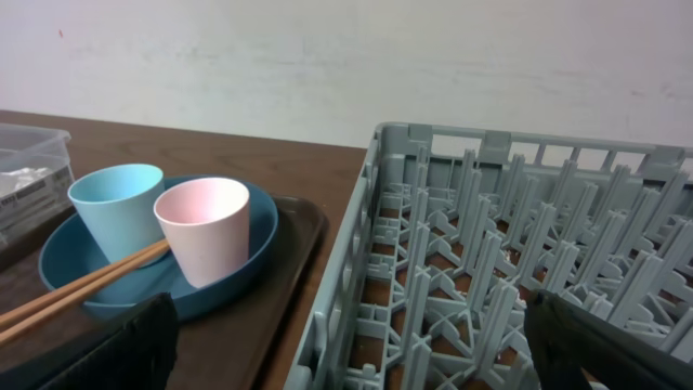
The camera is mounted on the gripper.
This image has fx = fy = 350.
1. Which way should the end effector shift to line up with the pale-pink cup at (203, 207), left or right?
Looks like left.
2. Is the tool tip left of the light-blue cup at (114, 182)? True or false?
false
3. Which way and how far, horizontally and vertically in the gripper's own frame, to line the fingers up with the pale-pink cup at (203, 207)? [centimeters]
It's 13.1 cm left and 7.5 cm down.
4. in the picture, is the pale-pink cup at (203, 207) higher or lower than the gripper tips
The pale-pink cup at (203, 207) is higher in the picture.
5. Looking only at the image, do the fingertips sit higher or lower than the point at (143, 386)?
In the image, the fingertips appear higher than the point at (143, 386).
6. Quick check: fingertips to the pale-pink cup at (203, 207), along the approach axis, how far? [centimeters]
Approx. 21.7 cm.
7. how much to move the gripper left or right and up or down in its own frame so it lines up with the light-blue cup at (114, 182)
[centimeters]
Move 22.3 cm left and 5.9 cm down.
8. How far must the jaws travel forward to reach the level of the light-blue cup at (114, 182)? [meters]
0.237 m forward.
